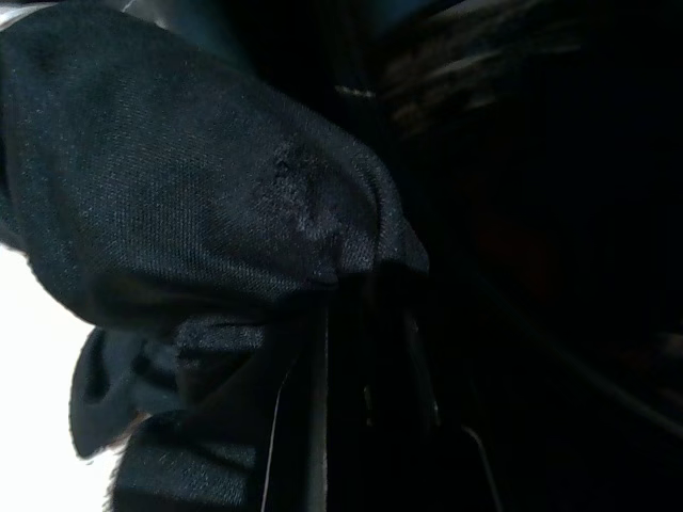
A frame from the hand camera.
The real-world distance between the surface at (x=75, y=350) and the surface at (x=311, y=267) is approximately 13.9cm.
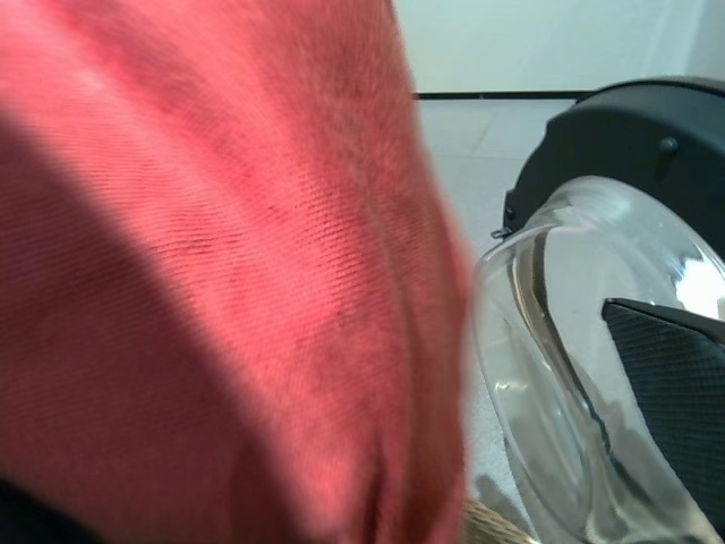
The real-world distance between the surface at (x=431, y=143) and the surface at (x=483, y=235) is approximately 52.9cm.
